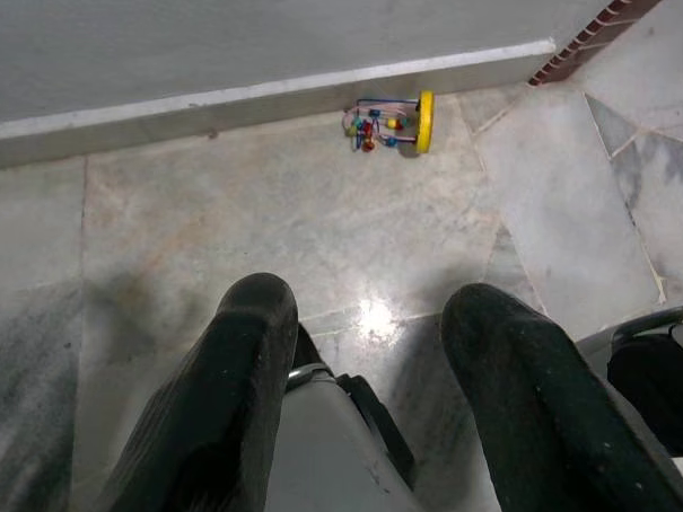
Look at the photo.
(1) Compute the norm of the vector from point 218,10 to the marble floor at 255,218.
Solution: ~28.0 centimetres
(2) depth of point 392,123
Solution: Close to 67.1 centimetres.
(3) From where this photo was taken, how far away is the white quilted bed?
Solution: I can't find the white quilted bed in this picture.
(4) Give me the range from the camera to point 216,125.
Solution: I'd estimate 63.9 centimetres.
